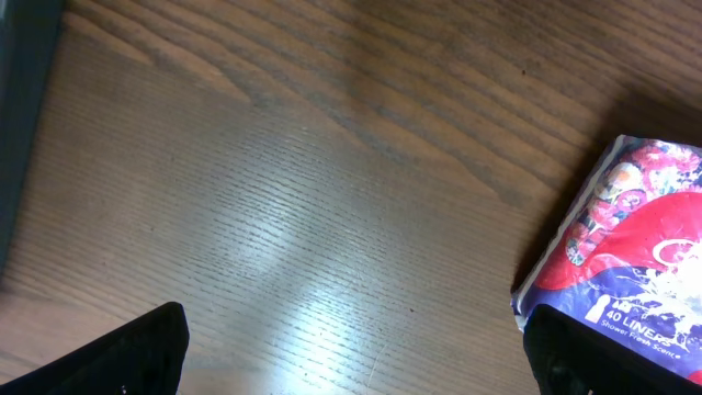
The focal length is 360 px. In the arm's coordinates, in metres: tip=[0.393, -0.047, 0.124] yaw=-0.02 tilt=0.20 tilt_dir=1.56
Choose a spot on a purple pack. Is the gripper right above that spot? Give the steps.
Purple pack: at (636, 241)
Going straight down, the gripper lands at: (351, 199)
Gap right in the image ≈ 0.136 m
Gap up in the image ≈ -0.005 m
Image right, in the arm's axes = (cos(yaw), sin(yaw)) = (cos(-0.02), sin(-0.02)) = (1.000, -0.020)
Image up, in the arm's axes = (-sin(yaw), cos(yaw)) = (0.020, 1.000)
Move = gap right × image right + gap up × image up = 0.136 × (1.000, -0.020) + (-0.005) × (0.020, 1.000) = (0.136, -0.008) m
Target = tip + move = (0.393, -0.047) + (0.136, -0.008) = (0.529, -0.055) m
Length of the move = √(0.136² + (-0.008)²) = 0.136 m
Lined up (within 0.02 m)? 0.136 ≥ 0.02, so no
